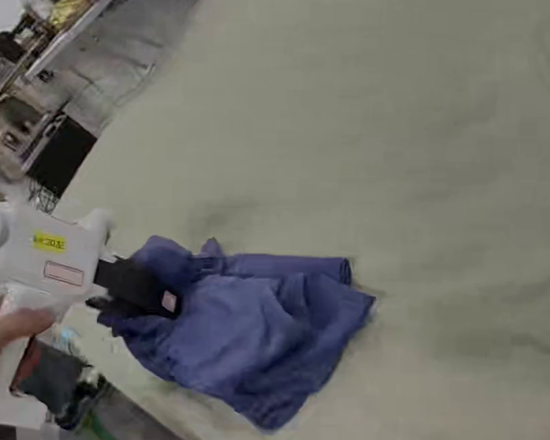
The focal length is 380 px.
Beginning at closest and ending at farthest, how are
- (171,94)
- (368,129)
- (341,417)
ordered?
1. (341,417)
2. (368,129)
3. (171,94)

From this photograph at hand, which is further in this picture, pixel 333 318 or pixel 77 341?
pixel 77 341

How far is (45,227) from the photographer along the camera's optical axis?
0.274m

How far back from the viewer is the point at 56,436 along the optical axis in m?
0.968

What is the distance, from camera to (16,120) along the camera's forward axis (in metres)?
3.246

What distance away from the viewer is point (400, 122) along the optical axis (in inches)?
18.28

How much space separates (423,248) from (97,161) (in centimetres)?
80.8

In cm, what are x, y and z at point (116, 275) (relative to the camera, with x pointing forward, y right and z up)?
(33.7, -14.8, -5.1)

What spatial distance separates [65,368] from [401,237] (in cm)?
102.2

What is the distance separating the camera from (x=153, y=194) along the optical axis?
66.1 cm

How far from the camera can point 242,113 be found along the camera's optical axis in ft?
2.146

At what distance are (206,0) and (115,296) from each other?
3.910ft

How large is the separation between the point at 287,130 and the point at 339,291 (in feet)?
0.921

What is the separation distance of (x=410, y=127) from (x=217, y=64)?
1.709ft

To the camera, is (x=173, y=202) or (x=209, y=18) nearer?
(x=173, y=202)

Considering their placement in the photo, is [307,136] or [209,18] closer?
[307,136]

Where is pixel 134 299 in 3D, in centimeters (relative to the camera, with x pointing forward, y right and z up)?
(35.2, -13.6, -7.7)

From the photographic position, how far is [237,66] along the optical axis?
768mm

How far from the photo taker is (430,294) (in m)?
0.333

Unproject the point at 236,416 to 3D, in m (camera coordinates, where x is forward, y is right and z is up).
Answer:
(0.347, -0.029, -0.191)

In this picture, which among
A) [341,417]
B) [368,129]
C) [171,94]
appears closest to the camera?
[341,417]

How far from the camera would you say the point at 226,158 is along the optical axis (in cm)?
60.5

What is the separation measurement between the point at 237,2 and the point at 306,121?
26.19 inches
